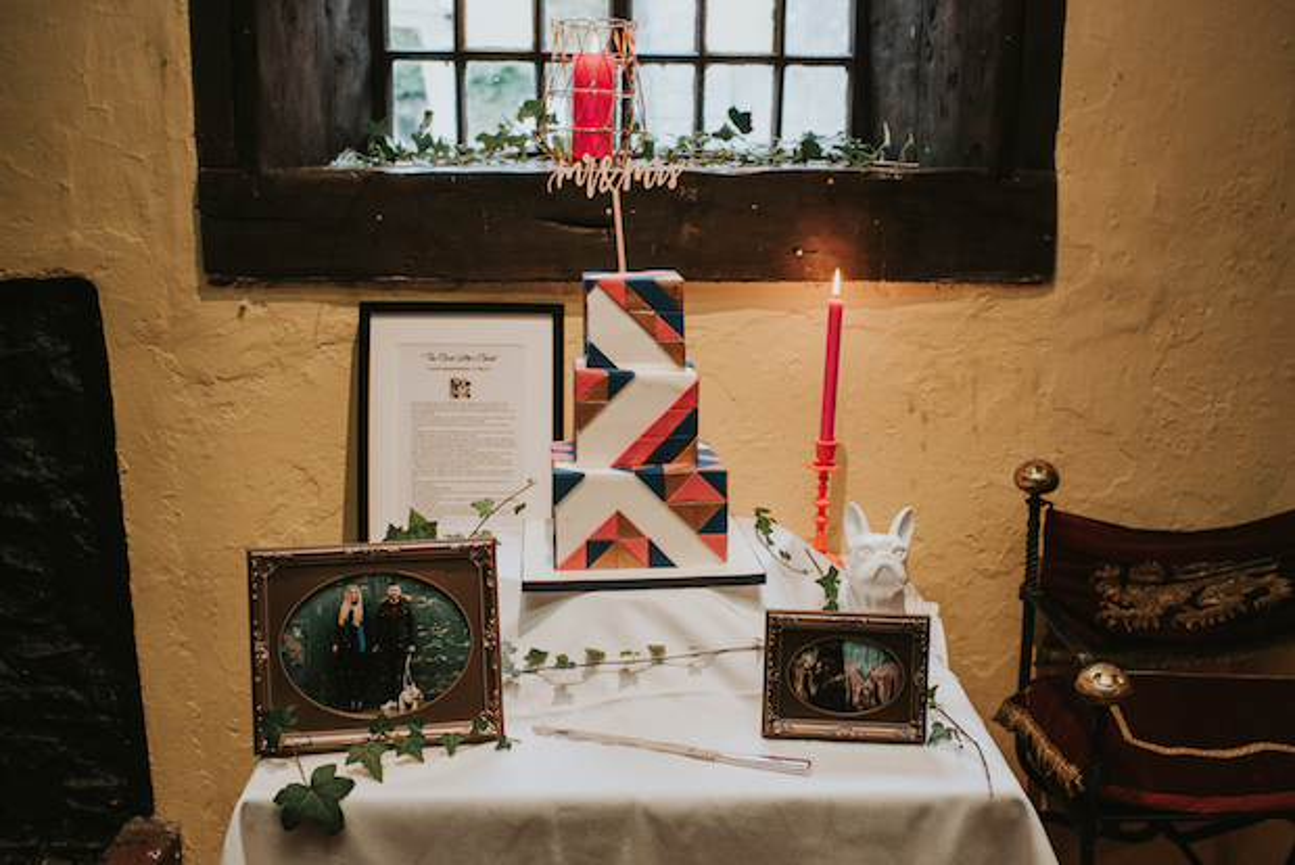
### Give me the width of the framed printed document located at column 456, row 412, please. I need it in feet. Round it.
1 ft.

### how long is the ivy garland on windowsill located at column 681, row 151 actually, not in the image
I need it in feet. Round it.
3 ft.

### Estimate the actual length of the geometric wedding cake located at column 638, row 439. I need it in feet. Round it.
1 ft.

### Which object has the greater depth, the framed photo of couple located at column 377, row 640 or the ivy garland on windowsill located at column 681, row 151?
The ivy garland on windowsill.

